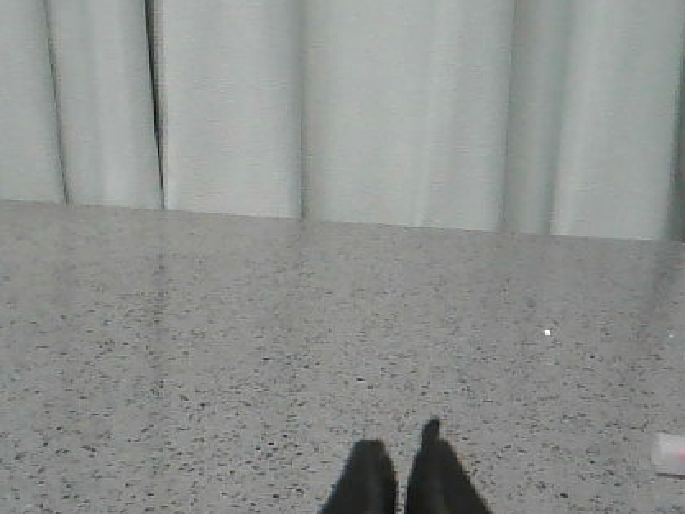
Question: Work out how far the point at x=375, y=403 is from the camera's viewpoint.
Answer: The point at x=375, y=403 sits about 357 mm away.

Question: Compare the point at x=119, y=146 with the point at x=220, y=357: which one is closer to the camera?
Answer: The point at x=220, y=357 is closest.

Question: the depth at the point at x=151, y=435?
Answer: Its depth is about 326 mm.

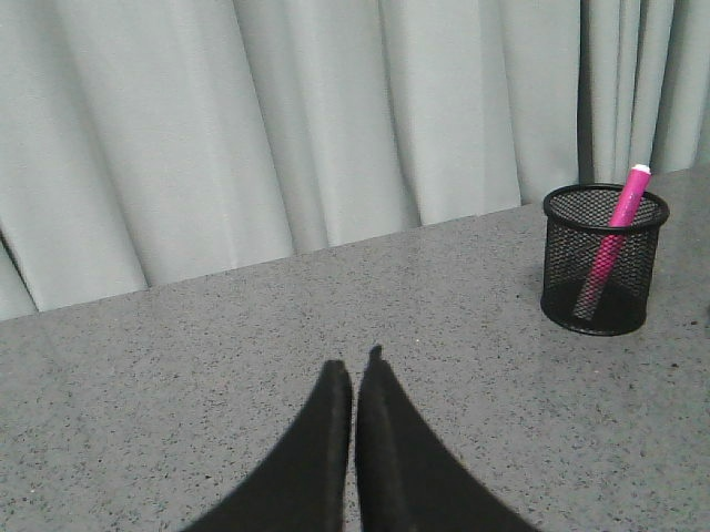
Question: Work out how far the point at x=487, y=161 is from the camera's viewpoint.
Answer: The point at x=487, y=161 sits about 620 mm away.

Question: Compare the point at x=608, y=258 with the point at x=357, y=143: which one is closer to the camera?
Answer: The point at x=608, y=258 is closest.

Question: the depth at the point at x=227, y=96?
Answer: Its depth is about 500 mm.

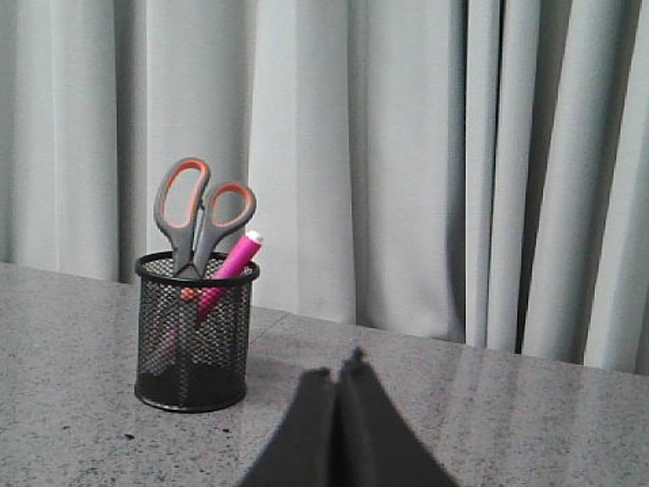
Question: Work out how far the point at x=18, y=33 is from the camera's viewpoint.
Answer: The point at x=18, y=33 sits about 801 mm away.

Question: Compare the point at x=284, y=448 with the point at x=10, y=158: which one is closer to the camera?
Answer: The point at x=284, y=448 is closest.

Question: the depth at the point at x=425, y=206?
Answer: Its depth is about 694 mm.

